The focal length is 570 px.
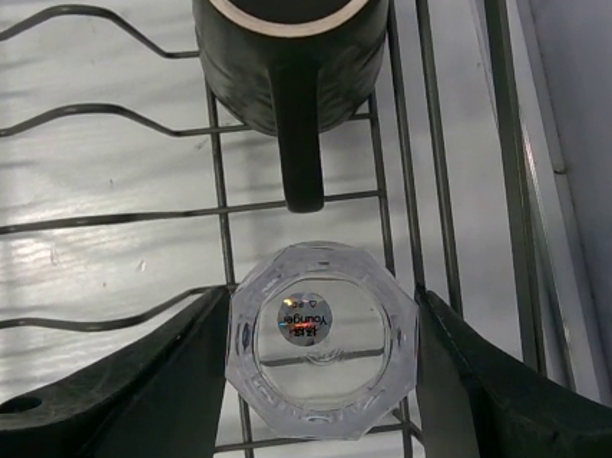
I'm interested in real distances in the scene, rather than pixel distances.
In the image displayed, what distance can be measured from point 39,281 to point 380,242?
0.472 ft

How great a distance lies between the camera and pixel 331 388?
0.471 ft

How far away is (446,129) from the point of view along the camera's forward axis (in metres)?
0.241

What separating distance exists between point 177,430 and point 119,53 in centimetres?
18.8

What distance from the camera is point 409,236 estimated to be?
0.779ft

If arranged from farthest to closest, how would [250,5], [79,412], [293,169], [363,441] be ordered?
[363,441], [293,169], [250,5], [79,412]

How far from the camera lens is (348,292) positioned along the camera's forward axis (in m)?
0.145

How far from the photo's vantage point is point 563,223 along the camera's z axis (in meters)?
0.264

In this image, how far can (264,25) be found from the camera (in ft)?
0.456

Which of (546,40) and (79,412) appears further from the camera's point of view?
(546,40)

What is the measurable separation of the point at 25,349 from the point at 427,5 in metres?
0.225

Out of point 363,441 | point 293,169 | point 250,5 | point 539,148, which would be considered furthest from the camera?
point 539,148

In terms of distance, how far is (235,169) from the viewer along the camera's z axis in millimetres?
241

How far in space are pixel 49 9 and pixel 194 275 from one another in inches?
5.10

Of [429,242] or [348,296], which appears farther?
[429,242]

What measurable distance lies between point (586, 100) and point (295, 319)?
185 millimetres

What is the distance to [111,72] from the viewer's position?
0.244 m

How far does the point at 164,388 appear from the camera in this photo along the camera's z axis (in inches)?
3.79

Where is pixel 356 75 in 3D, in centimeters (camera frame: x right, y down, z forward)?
(1.6, -4.9, 17.8)

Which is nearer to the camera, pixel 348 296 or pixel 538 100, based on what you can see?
pixel 348 296

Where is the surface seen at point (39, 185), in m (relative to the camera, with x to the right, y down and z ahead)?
(-0.112, -0.018, 0.243)

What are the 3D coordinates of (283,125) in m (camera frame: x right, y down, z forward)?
(-0.007, -0.030, 0.166)

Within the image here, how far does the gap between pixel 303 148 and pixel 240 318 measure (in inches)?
2.22
